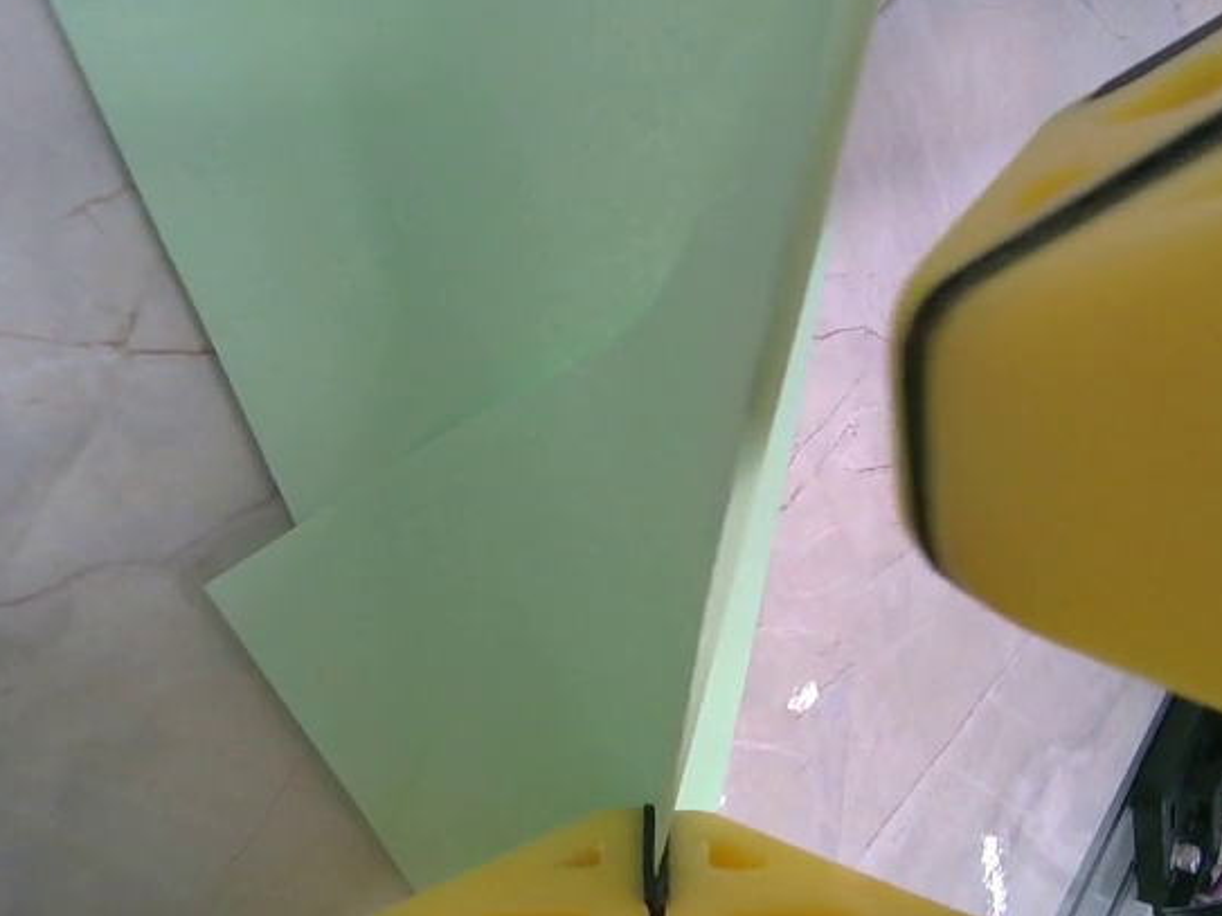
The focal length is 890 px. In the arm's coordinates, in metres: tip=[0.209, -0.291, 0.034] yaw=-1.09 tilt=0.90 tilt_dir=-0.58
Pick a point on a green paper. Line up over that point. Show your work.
Green paper: at (424, 194)
Going straight down, the gripper lands at: (537, 814)
Offset right in the picture ≈ -0.018 m
Offset up in the picture ≈ 0.067 m
Picture right, in the arm's axes = (cos(yaw), sin(yaw)) = (cos(-1.09), sin(-1.09)) = (0.462, -0.887)
Picture up, in the arm's axes = (-sin(yaw), cos(yaw)) = (0.887, 0.462)
Move = offset right · picture right + offset up · picture up = -0.018 · (0.462, -0.887) + 0.067 · (0.887, 0.462) = (0.051, 0.047) m
New position = tip + move = (0.209, -0.291) + (0.051, 0.047) = (0.260, -0.244) m
Length of the move = √(0.051² + 0.047²) = 0.069 m
Lined up to begin with (within 0.02 m)? 0.069 ≥ 0.02, so no
